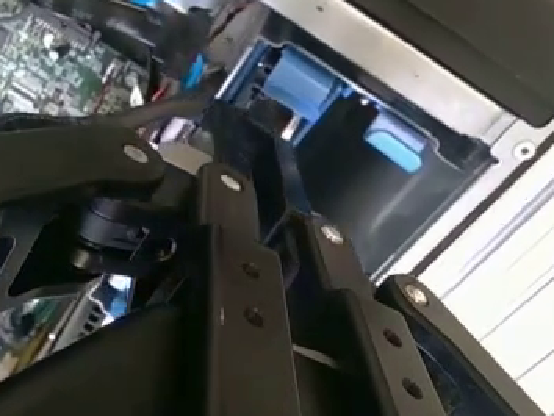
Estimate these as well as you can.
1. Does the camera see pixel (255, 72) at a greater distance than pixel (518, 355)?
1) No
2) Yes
1
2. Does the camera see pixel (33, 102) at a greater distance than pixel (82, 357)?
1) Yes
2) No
1
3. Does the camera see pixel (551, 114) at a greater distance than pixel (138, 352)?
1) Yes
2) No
1
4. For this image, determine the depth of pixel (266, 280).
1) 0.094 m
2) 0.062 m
1
